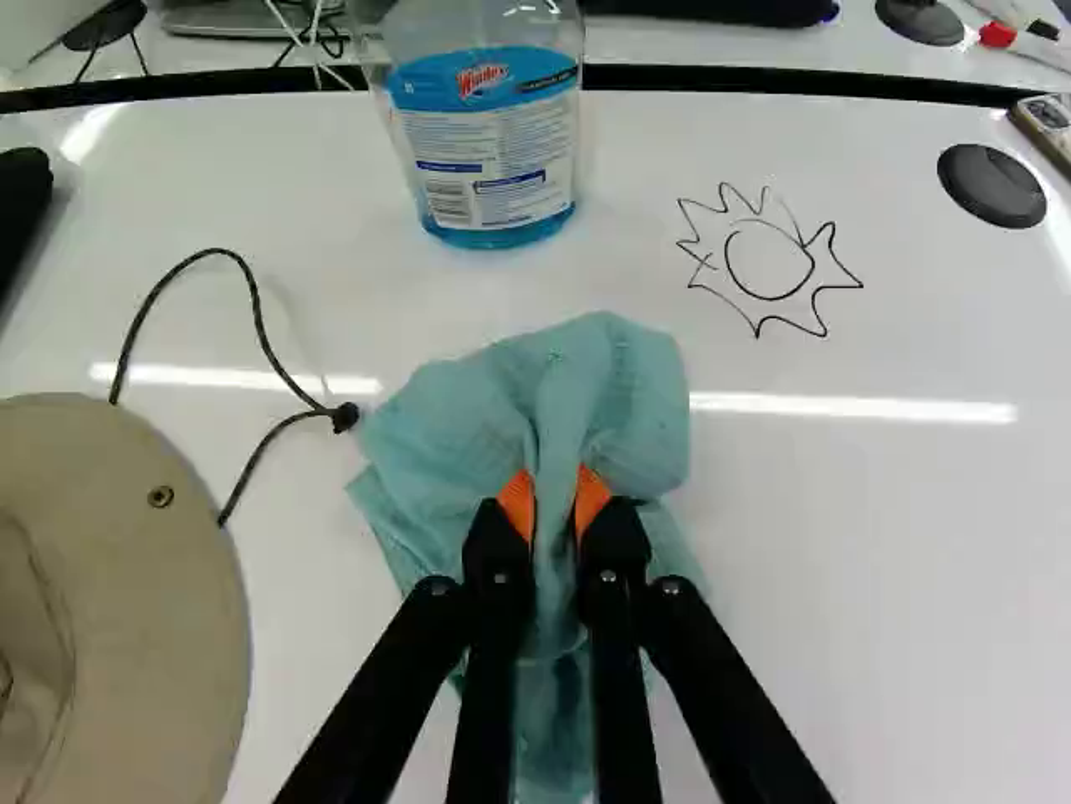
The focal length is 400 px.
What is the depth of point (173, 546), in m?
0.214
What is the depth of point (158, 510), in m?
0.221
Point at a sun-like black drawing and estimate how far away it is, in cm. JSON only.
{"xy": [770, 267], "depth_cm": 28.0}
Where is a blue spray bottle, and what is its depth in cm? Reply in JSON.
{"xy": [487, 141], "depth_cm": 21.1}
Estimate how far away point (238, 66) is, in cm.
34.5
